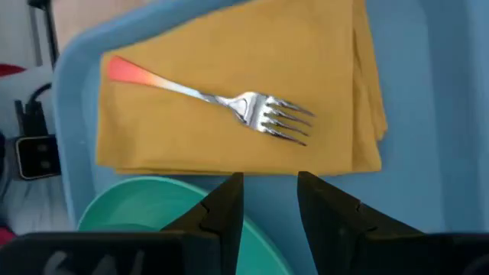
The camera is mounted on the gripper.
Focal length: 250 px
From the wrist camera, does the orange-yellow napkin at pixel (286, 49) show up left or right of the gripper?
right

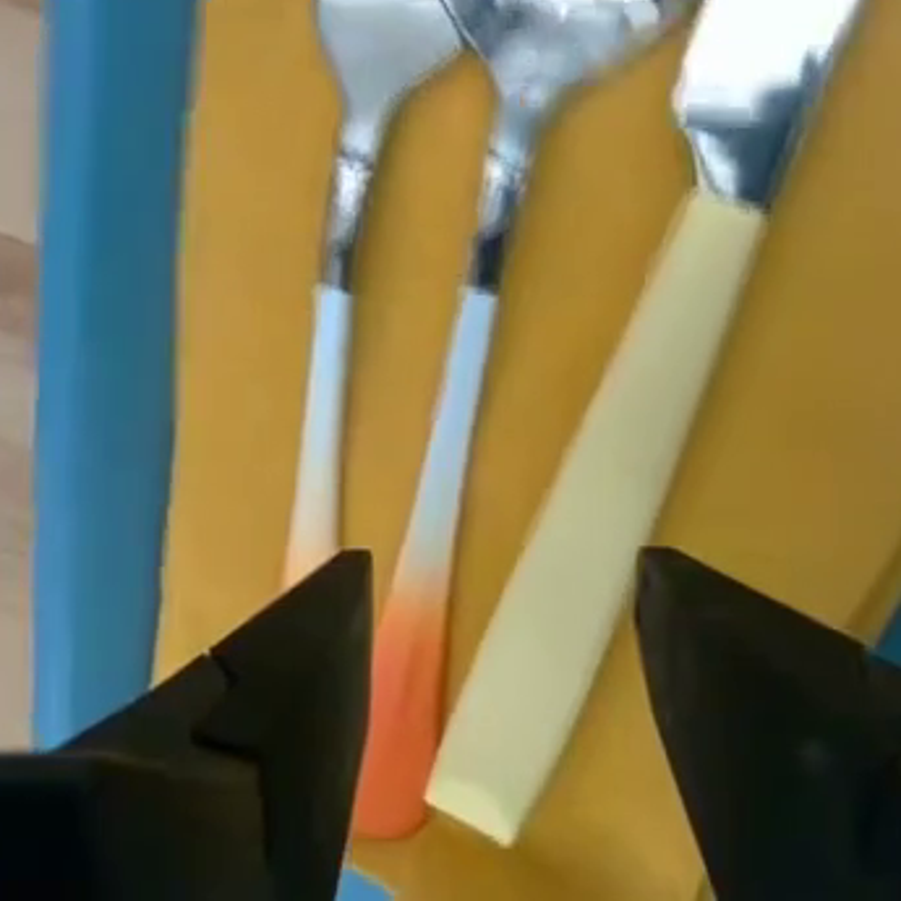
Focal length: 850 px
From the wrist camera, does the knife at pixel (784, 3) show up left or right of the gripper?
right

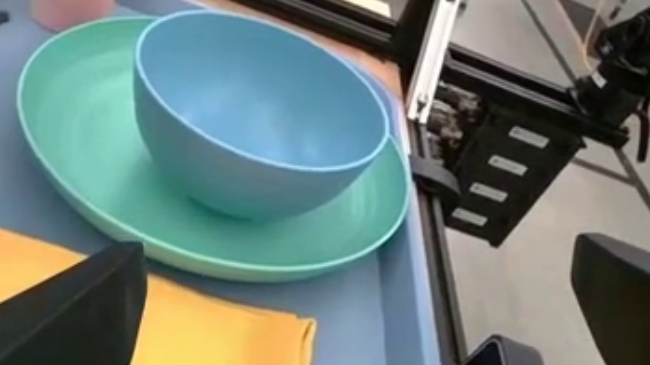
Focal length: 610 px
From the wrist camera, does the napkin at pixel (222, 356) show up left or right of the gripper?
left

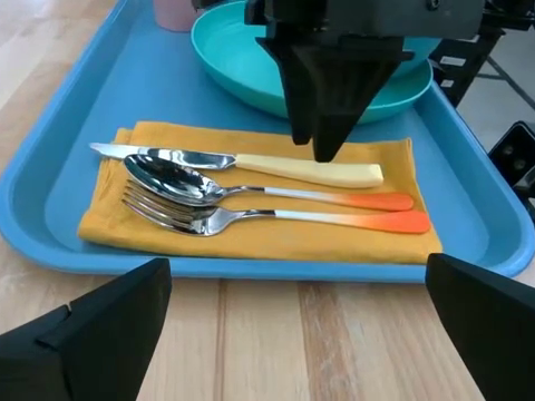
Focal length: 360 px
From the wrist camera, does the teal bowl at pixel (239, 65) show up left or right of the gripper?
left

